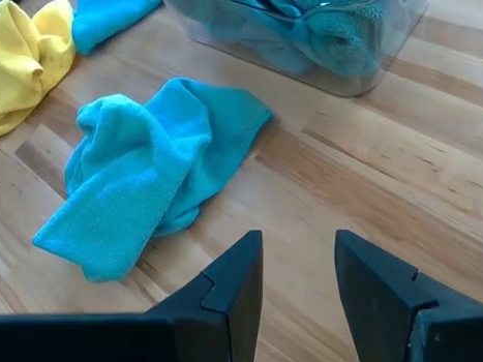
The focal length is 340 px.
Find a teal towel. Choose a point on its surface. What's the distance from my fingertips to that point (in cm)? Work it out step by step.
Where the fingertips would meet: pixel (304, 244), depth ≈ 10.9 cm
Teal towel: pixel (160, 151), depth ≈ 26.0 cm
Ahead = object depth - fingertip depth = 26.0 - 10.9 = 15.1 cm
Right of the fingertips ≈ -9.6 cm
Down from the fingertips ≈ -4.6 cm
Distance = √(ahead² + right² + down²) = √(15.1² + (-9.6)² + (-4.6)²) = 18.5 cm
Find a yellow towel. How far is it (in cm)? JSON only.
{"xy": [7, 62], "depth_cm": 37.4}
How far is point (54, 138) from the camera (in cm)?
36.9
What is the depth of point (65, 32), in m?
0.409
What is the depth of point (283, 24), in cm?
25.9
